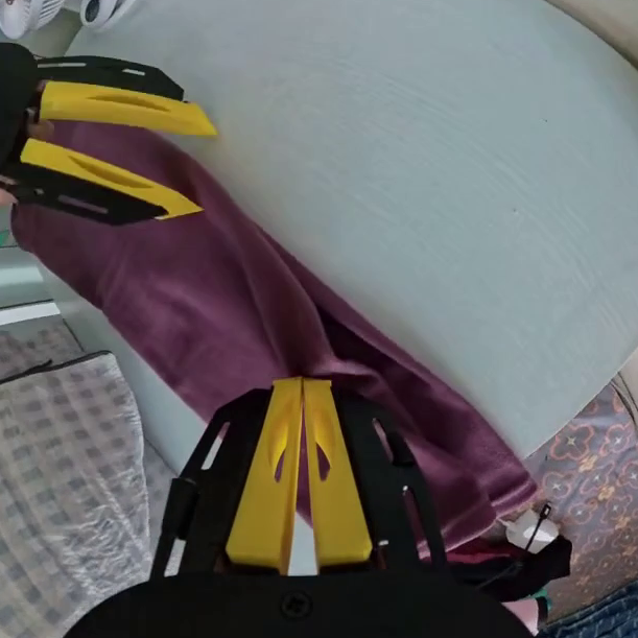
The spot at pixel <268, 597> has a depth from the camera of 0.036 metres.
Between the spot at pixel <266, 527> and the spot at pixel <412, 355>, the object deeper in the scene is the spot at pixel <412, 355>.
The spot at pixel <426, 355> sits 0.211 metres from the camera.
